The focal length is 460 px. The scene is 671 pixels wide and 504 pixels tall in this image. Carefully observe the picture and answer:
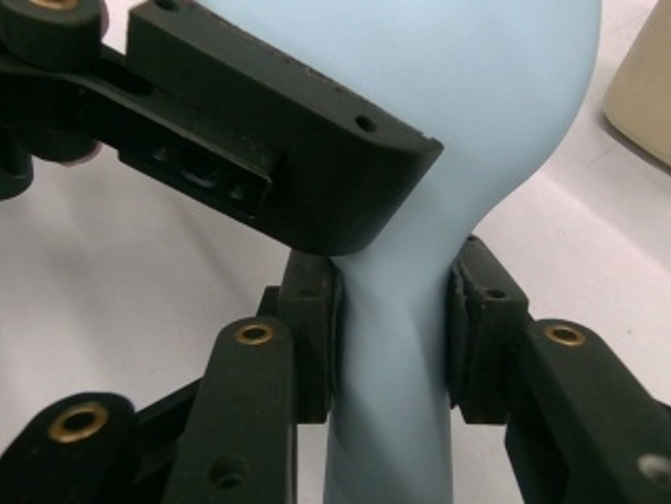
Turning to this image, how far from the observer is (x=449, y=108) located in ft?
0.211

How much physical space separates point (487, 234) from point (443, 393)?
0.420 feet

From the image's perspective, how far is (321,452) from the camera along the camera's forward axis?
0.153 meters

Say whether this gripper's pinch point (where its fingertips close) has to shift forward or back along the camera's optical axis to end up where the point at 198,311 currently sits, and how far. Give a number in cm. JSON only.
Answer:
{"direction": "forward", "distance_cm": 6.8}

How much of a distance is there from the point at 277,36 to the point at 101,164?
18.3 centimetres

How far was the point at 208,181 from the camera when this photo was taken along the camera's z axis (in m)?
0.076

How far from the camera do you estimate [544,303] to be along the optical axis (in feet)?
0.599

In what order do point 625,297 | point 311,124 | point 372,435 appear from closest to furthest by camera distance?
point 311,124
point 372,435
point 625,297

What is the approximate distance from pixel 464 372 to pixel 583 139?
20.2 cm

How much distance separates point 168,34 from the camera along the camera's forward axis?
6.7 centimetres

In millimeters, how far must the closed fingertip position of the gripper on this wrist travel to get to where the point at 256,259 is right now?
93

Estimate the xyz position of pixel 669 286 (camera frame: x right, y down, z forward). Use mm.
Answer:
(141, 15, 187)

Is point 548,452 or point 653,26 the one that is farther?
point 653,26

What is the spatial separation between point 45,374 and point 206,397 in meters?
0.144

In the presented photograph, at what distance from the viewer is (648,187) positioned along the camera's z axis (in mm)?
215

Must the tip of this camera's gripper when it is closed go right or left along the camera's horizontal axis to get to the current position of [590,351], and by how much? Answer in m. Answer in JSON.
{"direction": "right", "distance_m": 0.027}

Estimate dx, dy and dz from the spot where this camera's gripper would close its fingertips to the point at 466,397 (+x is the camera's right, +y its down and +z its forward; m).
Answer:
(0.012, 0.018, -0.031)

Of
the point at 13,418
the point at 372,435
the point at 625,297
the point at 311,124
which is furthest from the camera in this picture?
the point at 625,297

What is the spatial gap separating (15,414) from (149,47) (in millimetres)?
151

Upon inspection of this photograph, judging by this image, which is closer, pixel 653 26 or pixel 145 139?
pixel 145 139

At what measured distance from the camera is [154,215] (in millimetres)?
205

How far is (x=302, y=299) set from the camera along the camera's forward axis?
7.5 centimetres

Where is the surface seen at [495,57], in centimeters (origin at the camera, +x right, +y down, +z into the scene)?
(2.2, -2.7, 6.2)

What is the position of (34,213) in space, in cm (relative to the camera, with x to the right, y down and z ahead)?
(-13.4, -1.7, 20.5)

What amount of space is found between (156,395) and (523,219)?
0.169 m

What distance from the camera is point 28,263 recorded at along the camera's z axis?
19.1 centimetres
